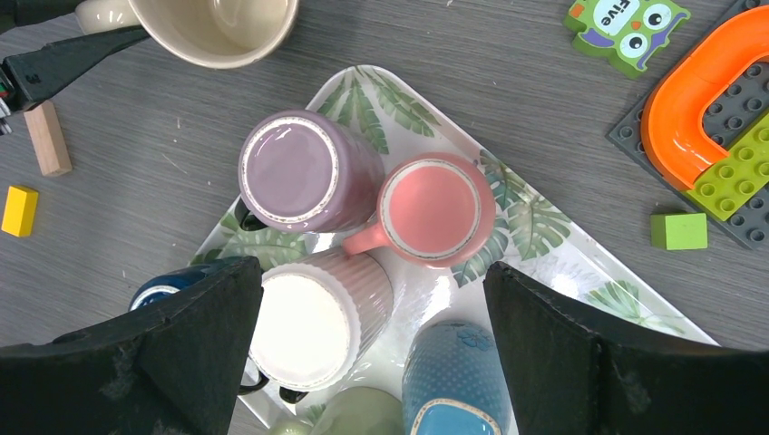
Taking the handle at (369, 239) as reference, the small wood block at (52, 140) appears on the left side in the photo.
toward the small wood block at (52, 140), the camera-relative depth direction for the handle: farther
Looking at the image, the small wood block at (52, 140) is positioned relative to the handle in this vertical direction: up.
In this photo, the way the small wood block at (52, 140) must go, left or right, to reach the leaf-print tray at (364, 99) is right.
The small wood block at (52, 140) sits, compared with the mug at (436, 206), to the left in the photo.
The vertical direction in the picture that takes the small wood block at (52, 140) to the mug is down.
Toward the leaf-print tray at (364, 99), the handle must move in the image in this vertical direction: up.
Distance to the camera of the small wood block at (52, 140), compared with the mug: farther.
